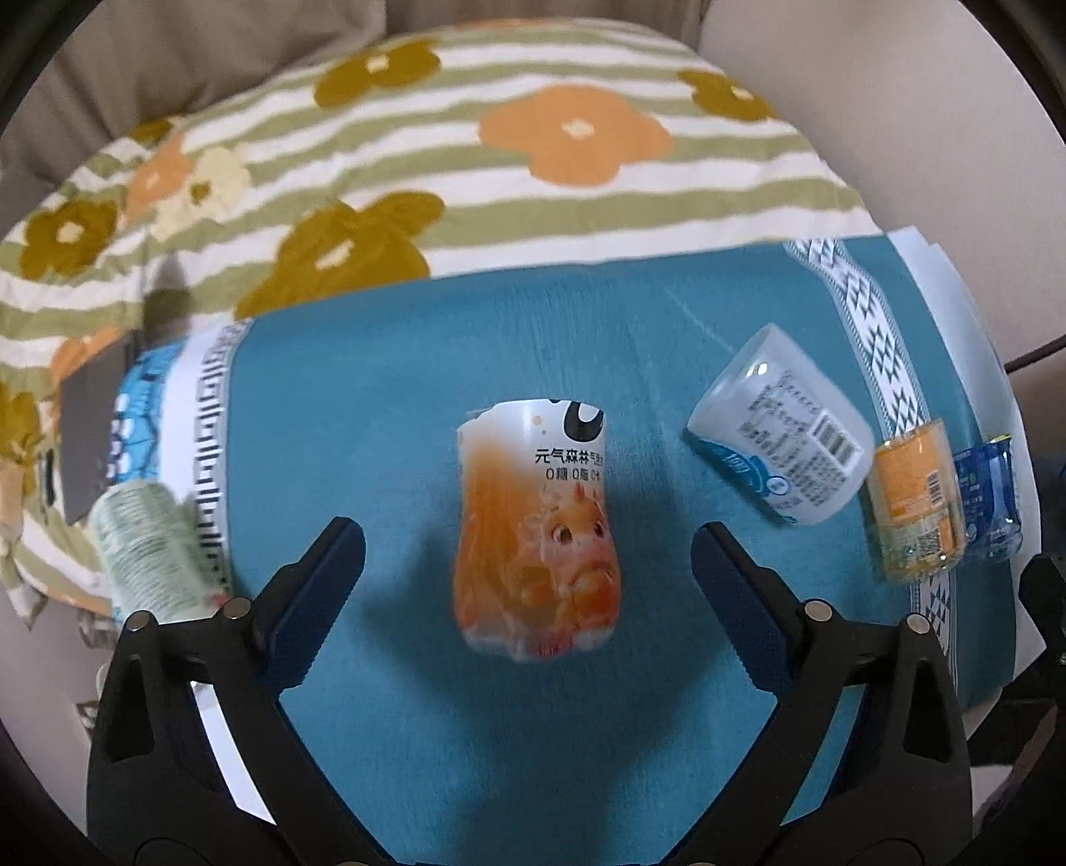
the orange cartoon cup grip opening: 50 mm
